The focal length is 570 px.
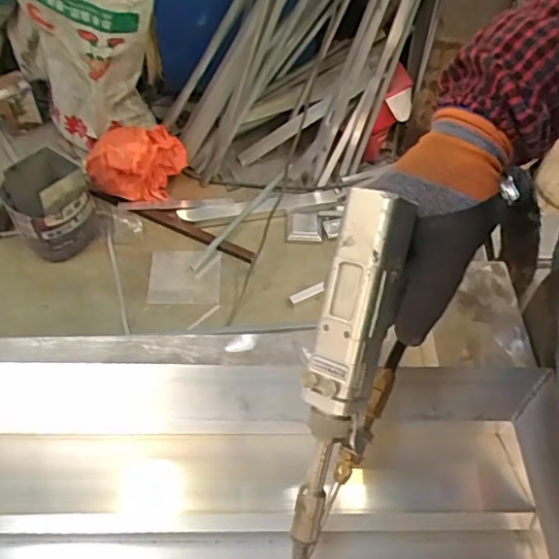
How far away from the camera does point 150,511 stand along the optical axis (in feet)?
1.375

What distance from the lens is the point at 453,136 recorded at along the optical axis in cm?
37.2

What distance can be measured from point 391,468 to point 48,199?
1.179 m

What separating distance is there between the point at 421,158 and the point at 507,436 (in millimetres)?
259

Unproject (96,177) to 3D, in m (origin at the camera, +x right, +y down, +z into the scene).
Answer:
(-0.501, -0.280, 1.550)

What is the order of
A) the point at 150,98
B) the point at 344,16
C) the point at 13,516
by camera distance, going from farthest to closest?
the point at 150,98, the point at 344,16, the point at 13,516

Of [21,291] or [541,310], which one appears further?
[21,291]

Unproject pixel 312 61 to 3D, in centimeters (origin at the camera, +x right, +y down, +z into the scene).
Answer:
(10.0, -65.1, 169.3)

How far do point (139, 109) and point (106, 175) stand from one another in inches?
12.14

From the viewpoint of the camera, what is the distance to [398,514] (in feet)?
1.399

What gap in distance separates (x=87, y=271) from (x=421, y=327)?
1.294 meters

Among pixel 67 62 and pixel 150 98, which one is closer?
pixel 67 62

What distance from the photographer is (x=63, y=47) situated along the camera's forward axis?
55.27 inches

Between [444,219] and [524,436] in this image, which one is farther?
[524,436]

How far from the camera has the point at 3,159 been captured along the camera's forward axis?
1726 mm

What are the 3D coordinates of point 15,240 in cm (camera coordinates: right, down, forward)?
(-72.0, -10.7, 154.1)

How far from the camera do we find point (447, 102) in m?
0.386

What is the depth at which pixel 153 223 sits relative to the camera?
1.604 metres

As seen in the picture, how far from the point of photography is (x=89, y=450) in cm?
46.6

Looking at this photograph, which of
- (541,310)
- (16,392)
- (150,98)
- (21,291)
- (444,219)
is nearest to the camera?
(444,219)

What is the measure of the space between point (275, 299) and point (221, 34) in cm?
72.6

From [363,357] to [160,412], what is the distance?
212mm

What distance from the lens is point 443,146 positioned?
0.370 m
